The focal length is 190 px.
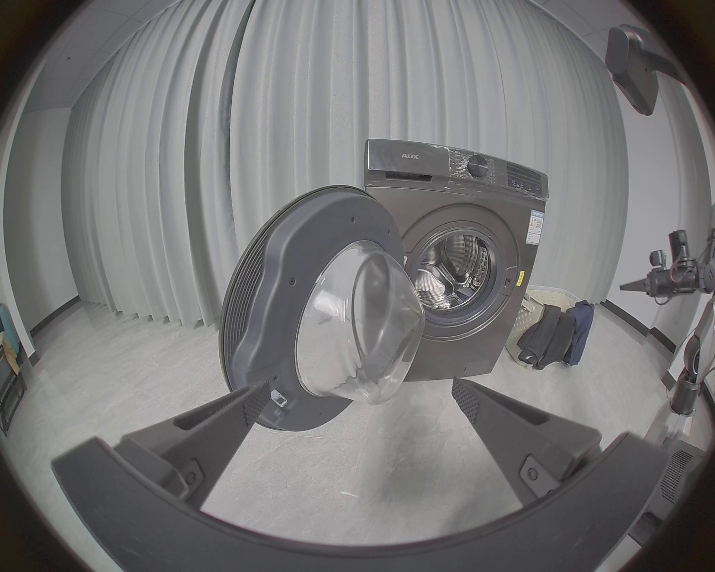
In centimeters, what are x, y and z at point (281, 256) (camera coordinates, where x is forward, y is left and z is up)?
(19.0, 7.7, 2.9)

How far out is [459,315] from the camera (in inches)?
24.10

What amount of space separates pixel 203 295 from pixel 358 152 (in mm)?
1129

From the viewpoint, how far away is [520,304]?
22.72 inches

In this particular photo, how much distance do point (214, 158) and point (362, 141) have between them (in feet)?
2.548

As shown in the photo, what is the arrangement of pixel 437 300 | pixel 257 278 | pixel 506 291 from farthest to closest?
1. pixel 437 300
2. pixel 506 291
3. pixel 257 278

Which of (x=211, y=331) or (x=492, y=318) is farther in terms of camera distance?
(x=211, y=331)

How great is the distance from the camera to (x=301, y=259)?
0.210 meters

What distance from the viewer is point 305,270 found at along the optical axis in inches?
8.58

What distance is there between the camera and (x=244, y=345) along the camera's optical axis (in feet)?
0.620

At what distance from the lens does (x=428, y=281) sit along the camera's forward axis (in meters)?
0.858

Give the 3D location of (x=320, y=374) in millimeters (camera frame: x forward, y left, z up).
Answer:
(245, 49, -119)

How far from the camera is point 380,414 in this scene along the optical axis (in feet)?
2.005

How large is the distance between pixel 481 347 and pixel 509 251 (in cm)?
37.3

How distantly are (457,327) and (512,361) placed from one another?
0.534 m

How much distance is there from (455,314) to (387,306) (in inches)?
18.18

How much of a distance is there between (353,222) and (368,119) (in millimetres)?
926

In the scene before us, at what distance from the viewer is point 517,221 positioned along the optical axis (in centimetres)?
46.4

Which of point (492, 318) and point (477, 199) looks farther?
point (492, 318)

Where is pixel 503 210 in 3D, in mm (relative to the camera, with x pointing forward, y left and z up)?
(454, -424, 215)

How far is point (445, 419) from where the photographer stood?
1.876 feet

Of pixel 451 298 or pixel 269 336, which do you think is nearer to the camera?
pixel 269 336

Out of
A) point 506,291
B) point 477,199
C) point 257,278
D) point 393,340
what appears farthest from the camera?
point 506,291
